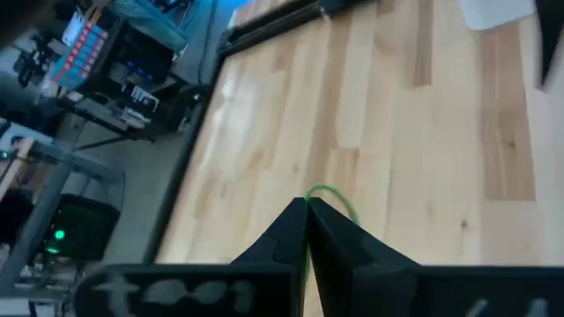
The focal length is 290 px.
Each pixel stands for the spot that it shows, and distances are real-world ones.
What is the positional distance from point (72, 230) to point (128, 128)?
1.10 metres

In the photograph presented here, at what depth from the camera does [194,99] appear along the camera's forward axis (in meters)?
0.73

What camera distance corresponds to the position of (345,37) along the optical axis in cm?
49.8

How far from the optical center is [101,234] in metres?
2.62

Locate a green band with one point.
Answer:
(333, 198)

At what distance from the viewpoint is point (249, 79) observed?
631 millimetres

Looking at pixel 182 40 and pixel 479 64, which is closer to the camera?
pixel 479 64

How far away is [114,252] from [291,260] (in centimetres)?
294.5

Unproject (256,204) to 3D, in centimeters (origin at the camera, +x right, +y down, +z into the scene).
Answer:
(-4.4, 7.0, 46.2)

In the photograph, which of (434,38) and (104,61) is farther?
(104,61)

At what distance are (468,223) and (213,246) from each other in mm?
373

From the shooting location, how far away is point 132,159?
3055 millimetres

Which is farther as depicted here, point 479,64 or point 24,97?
point 24,97

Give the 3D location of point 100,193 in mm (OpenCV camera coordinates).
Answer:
(-2035, 356, 3152)

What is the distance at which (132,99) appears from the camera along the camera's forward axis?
2.57 meters

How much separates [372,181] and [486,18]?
9.59 inches

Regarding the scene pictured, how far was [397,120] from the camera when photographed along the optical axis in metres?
0.37

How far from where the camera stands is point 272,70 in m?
0.59
